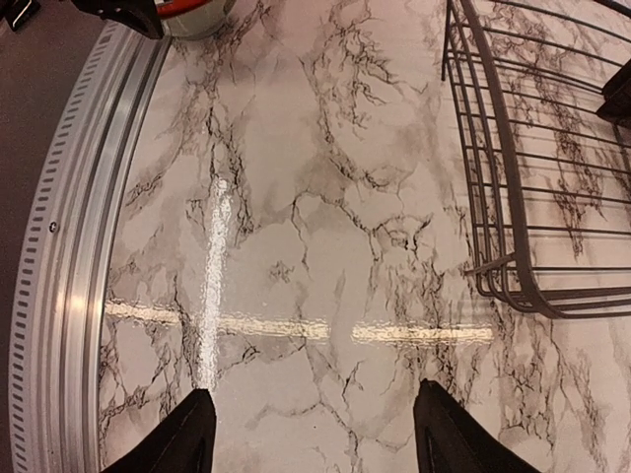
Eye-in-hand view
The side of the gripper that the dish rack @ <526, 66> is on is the right.
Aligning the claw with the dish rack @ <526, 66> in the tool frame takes 0.223 metres right and 0.122 metres up.
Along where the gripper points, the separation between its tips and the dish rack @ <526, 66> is 0.256 metres.
